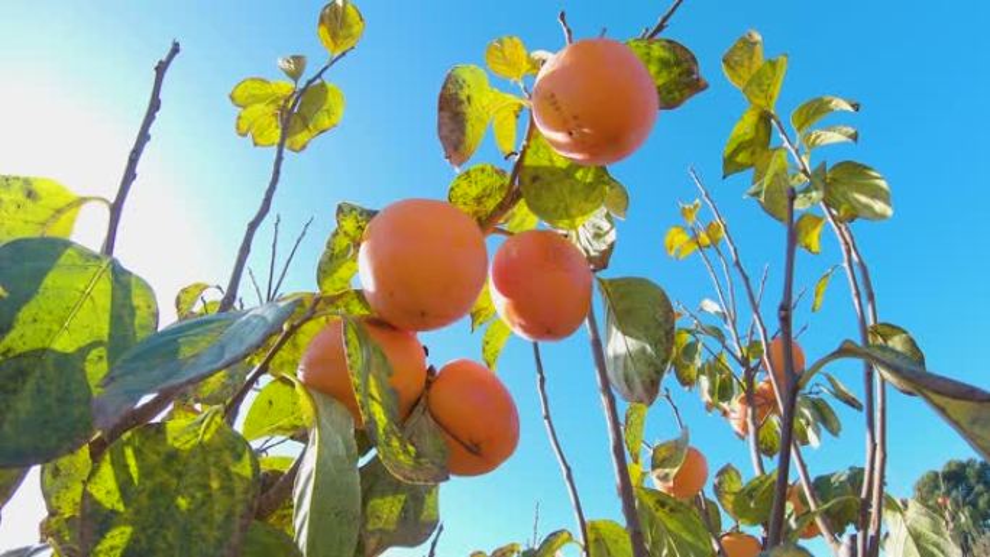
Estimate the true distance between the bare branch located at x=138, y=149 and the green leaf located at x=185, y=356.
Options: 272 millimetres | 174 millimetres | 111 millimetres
272 millimetres
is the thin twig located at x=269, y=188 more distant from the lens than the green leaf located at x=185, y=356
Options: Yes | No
Yes
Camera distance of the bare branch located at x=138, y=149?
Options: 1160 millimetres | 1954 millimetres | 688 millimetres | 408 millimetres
688 millimetres
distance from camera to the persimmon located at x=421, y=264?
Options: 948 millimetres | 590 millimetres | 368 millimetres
590 millimetres
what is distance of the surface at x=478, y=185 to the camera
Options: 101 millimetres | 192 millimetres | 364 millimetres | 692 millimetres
692 millimetres
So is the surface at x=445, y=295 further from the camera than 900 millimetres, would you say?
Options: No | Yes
No
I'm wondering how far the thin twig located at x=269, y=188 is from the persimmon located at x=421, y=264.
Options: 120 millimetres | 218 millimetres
218 millimetres
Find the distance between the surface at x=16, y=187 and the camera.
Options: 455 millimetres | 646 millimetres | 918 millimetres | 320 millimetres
646 millimetres
